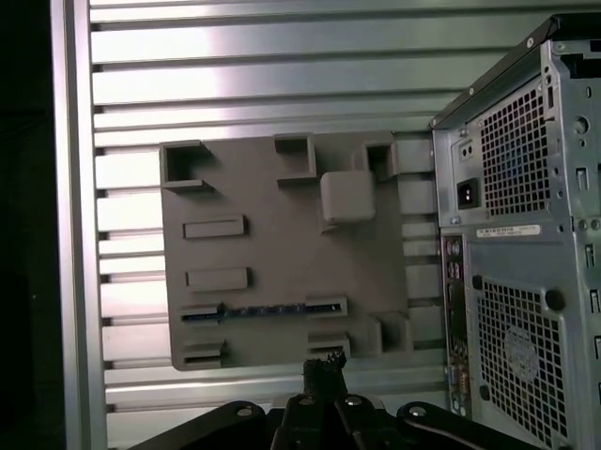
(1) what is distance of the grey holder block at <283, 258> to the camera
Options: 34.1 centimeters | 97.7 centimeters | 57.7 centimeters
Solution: 34.1 centimeters
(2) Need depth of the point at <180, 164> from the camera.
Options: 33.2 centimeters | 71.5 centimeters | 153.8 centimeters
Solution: 33.2 centimeters
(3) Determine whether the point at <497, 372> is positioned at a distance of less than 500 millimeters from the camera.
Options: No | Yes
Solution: Yes
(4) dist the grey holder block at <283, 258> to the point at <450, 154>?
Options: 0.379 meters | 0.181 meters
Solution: 0.181 meters
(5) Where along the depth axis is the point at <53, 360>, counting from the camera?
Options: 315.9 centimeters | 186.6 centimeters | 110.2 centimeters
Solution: 110.2 centimeters
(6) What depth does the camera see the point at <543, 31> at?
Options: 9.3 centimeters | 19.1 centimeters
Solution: 19.1 centimeters
